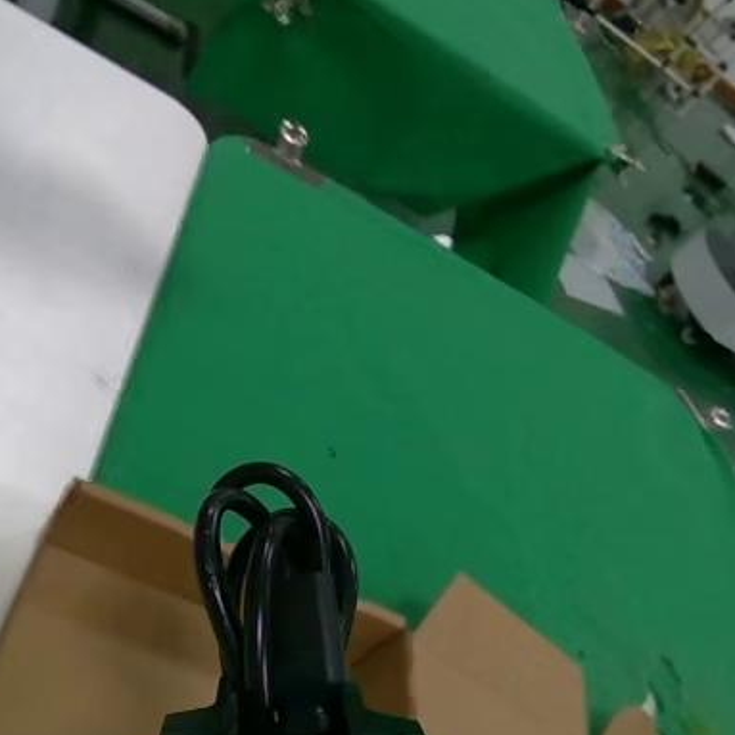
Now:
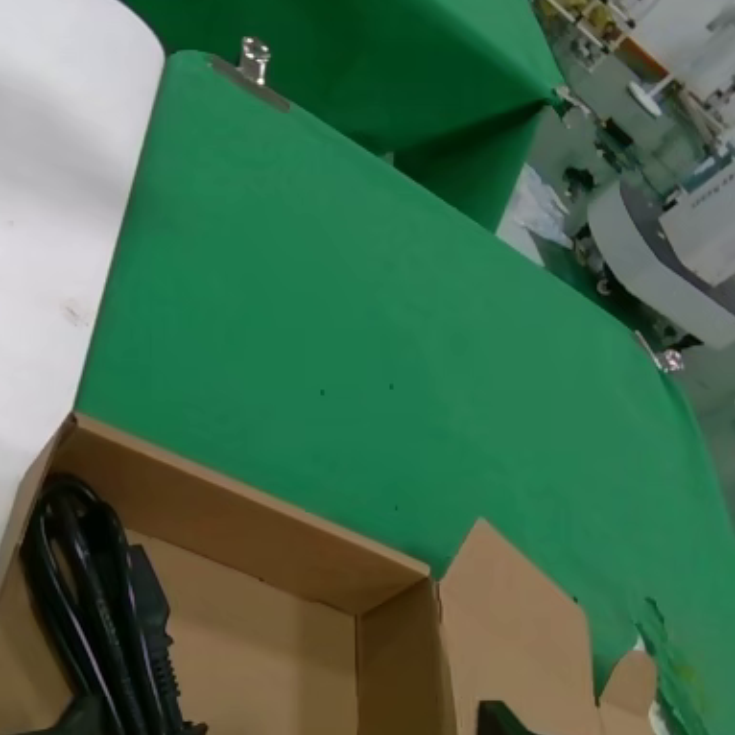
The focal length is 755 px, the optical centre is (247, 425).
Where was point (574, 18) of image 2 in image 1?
[661, 63]
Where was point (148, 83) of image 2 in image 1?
[188, 169]
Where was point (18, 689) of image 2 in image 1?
[24, 706]
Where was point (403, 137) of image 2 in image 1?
[458, 196]
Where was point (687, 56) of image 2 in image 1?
out of view
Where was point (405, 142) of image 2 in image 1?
[461, 201]
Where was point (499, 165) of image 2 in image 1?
[555, 223]
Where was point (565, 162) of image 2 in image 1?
[649, 208]
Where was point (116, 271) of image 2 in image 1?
[143, 343]
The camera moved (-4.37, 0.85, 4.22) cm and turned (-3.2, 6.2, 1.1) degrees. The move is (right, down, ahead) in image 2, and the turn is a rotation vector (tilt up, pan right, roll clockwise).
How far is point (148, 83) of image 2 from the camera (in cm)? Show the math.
In image 1: (188, 169)
Lens distortion: small
With the camera's turn undone = (188, 169) rotated by (3.2, -6.2, -1.1) degrees = (97, 119)
Disparity in x = 97 - 148 = -51 px
Pixels from centre = 97 - 247 = -150 px
Depth = (focal length · move right - pixels from centre · move ahead) / disparity = (755 · (-4.37) - (-150) · 4.22) / (-51) = (-3299.35 - (-633)) / (-51) = -2666.35 / (-51) = 52.3 cm
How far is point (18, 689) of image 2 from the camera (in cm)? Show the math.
In image 1: (24, 706)
Lens distortion: small
With the camera's turn undone = (24, 706) rotated by (3.2, -6.2, -1.1) degrees = (-58, 674)
Disparity in x = -58 - 18 = -76 px
Pixels from centre = -58 - 247 = -305 px
Depth = (focal length · move right - pixels from centre · move ahead) / disparity = (755 · (-4.37) - (-305) · 4.22) / (-76) = (-3299.35 - (-1287.1)) / (-76) = -2012.25 / (-76) = 26.5 cm
